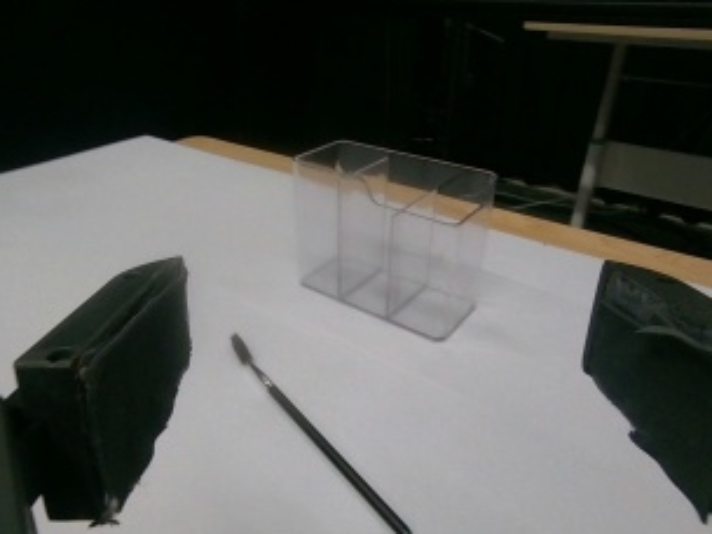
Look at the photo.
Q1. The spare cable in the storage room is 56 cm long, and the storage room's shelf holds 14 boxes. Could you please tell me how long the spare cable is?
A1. The spare cable is 56 cm long.

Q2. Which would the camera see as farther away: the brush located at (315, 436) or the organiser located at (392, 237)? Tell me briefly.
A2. The organiser, I'd say.

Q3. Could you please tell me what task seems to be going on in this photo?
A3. Probably putting a brush into an organiser

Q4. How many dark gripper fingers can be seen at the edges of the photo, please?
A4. There are two gripper fingers in view.

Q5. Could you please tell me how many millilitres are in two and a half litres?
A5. 2,500 millilitres

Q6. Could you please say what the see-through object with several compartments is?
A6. A clear plastic organiser

